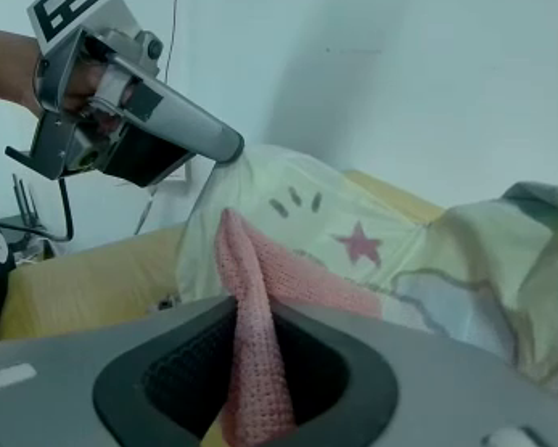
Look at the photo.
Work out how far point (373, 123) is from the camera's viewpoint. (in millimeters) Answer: 458 millimeters
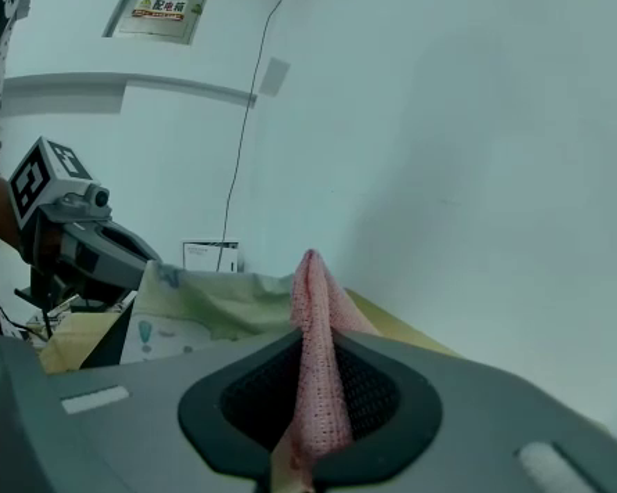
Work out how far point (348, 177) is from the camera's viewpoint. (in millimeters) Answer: 533 millimeters
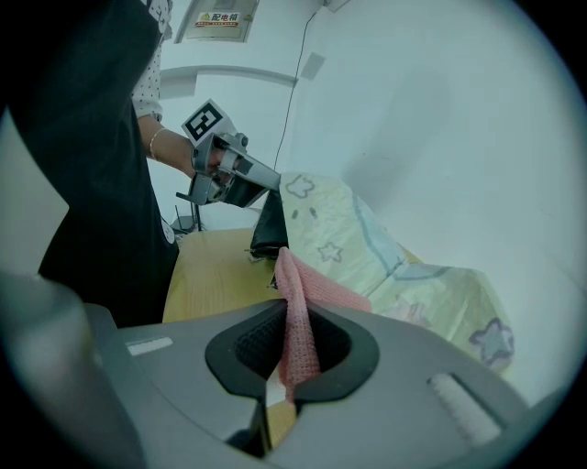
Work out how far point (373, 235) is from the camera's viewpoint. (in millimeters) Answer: 172 millimeters
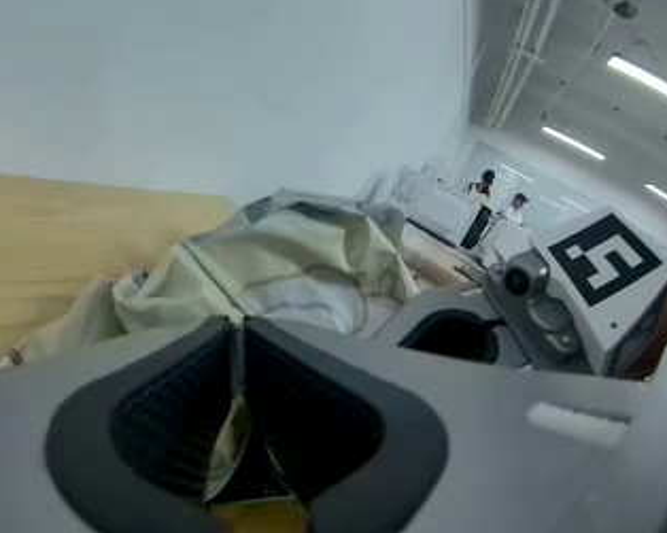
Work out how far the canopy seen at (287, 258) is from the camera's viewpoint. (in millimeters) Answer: 259 millimeters
